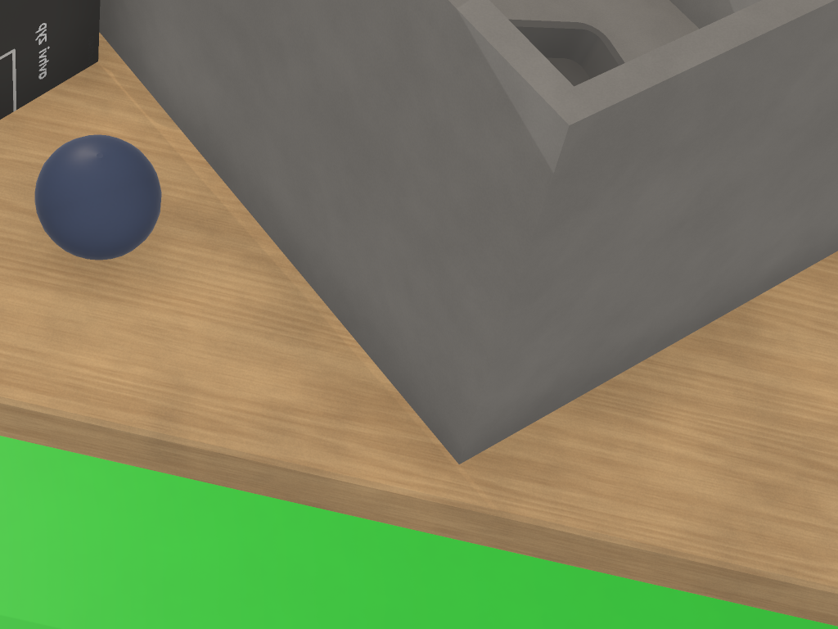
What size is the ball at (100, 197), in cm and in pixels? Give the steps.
True size ≈ 5.5 cm
Edges: (36, 192), (160, 202)
Apparent size = √((160 − 36)² + (202 − 192)²) = 124 px
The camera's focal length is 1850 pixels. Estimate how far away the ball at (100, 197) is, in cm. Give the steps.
Depth = focal length × true size / apparent size = 1850 × 5.5 / 124 = 82.1 cm
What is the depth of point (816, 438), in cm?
85.8
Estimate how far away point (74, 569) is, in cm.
169.4
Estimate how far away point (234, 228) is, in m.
0.879
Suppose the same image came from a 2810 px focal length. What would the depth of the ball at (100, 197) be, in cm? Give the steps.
Depth = focal length × true size / apparent size = 2810 × 5.5 / 124 = 124.6 cm
